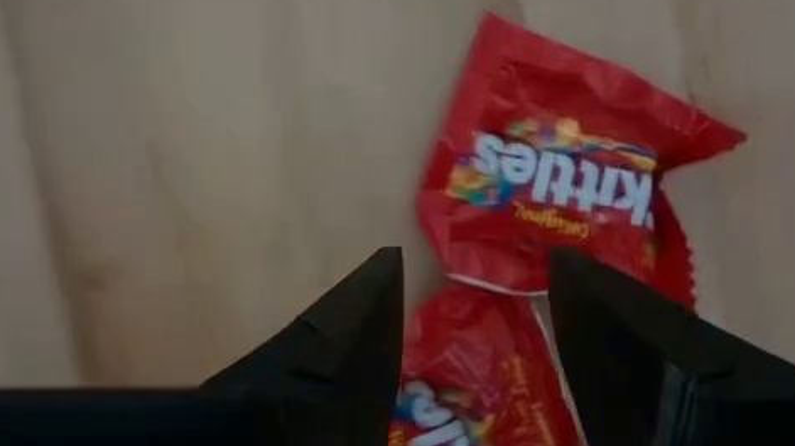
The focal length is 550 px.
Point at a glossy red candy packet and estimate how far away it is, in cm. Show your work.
Pixel: (562, 139)
Edges: (438, 135), (671, 210)
Apparent span = √((671 − 438)² + (210 − 135)²) = 245 px
Actual span ≈ 7.0 cm
Depth = focal length × actual span ÷ apparent span = 550 × 7.0 ÷ 245 = 15.7 cm
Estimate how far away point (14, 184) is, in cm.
14.3
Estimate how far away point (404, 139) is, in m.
0.153
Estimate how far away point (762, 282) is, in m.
0.164
